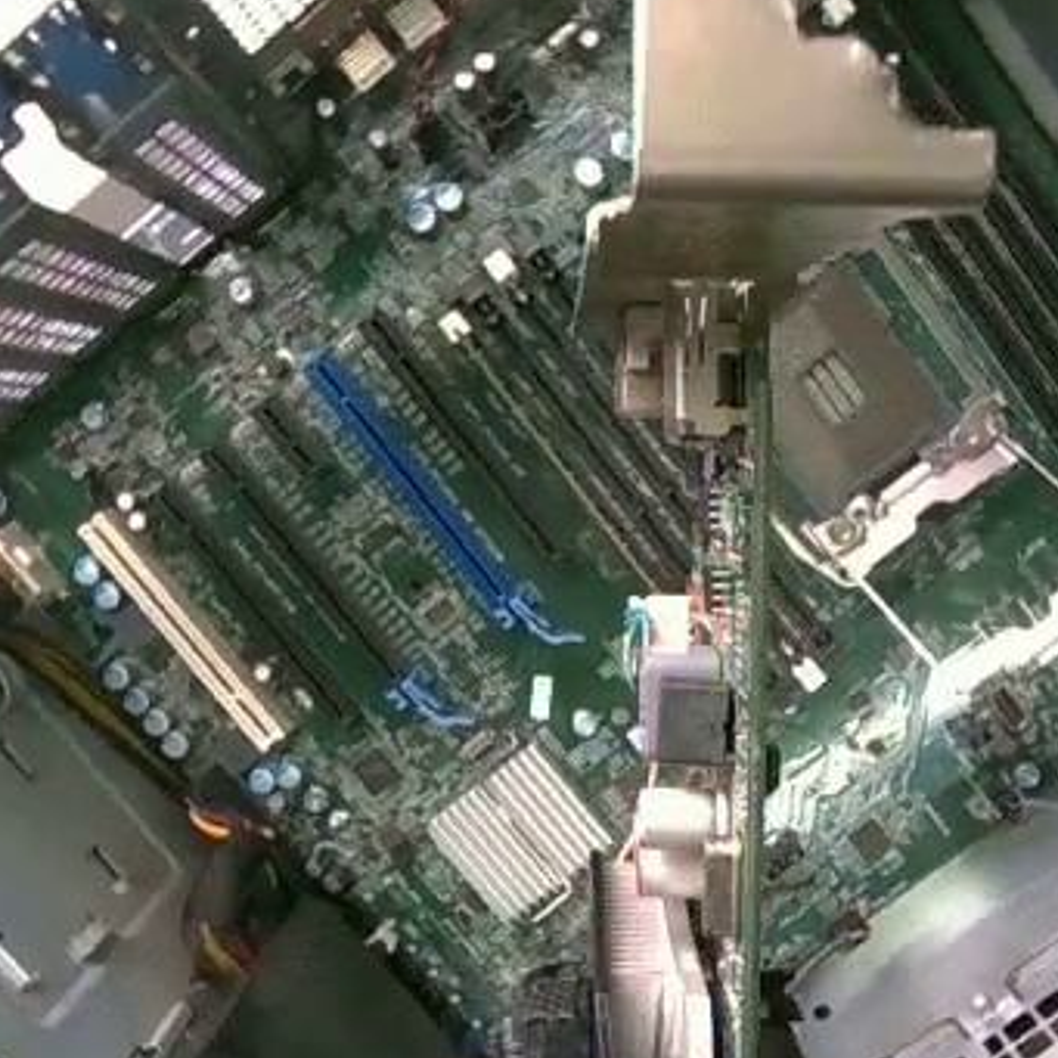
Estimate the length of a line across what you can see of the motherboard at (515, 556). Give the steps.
Physical span: about 30.6 cm
Endpoints: (239, 788), (1030, 128)
Span in the image = sqrt((1030 - 239)^2 + (788 - 128)^2) = 1030 px
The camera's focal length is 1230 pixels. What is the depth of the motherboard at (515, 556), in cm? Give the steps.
Distance from the camera = focal length * physical span / span in the image = 1230 * 30.6 / 1030 = 36.5 cm
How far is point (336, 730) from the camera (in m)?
0.38
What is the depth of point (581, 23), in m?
0.35
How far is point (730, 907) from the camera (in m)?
0.13
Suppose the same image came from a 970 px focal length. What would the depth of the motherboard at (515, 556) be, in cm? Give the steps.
Distance from the camera = focal length * physical span / span in the image = 970 * 30.6 / 1030 = 28.8 cm
